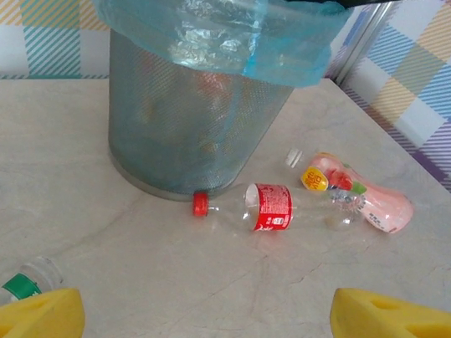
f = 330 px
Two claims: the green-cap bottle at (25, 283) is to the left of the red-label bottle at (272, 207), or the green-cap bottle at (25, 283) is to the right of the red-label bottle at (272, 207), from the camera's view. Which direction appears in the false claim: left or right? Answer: Right.
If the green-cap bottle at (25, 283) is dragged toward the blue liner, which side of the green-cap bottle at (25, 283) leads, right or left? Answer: Right.
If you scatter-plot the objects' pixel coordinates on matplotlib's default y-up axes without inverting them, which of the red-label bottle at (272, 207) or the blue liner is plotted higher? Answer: The red-label bottle.
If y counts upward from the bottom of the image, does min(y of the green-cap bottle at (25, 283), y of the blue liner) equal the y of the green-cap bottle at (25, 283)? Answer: Yes.
